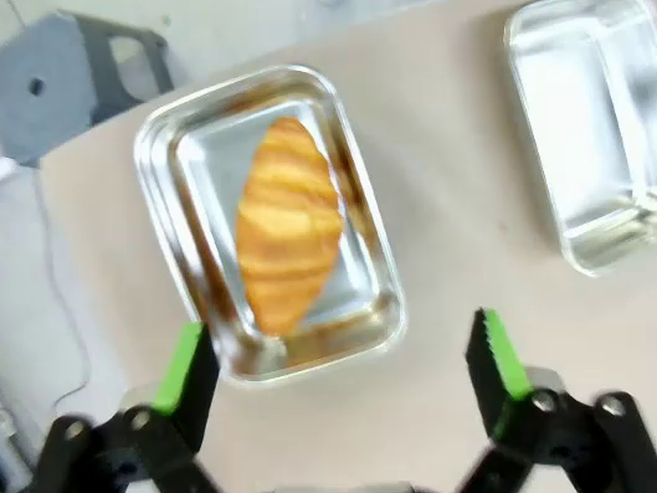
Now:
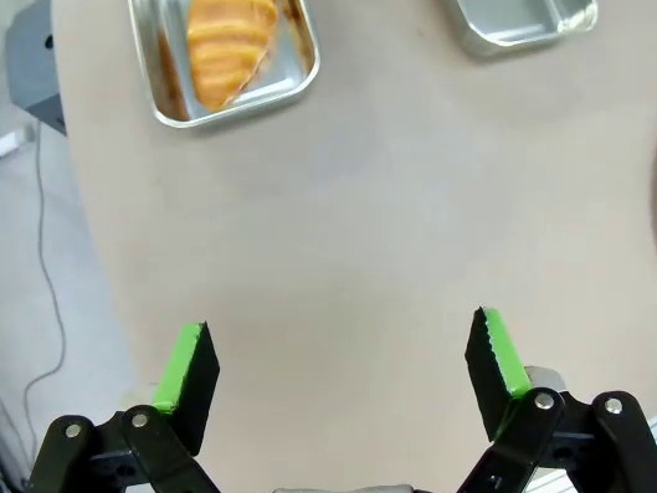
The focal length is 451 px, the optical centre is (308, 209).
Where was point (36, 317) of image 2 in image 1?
[55, 338]
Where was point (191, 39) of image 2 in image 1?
[245, 271]
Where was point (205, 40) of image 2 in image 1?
[263, 278]
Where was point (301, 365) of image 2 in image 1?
out of view
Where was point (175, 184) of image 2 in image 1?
[239, 391]
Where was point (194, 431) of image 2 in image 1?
on the gripper
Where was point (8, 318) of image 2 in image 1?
[26, 340]
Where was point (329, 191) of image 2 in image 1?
[398, 393]
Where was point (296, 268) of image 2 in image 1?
[365, 454]
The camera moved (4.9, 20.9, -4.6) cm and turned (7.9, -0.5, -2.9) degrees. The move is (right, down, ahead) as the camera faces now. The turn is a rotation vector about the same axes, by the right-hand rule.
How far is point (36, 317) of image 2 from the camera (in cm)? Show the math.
Same point in image 1: (55, 338)
Lens distortion: too large to triangulate
Depth ≈ 132.1 cm
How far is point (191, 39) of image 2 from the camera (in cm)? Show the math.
Same point in image 1: (245, 271)
Lens distortion: too large to triangulate
Depth ≈ 32.2 cm
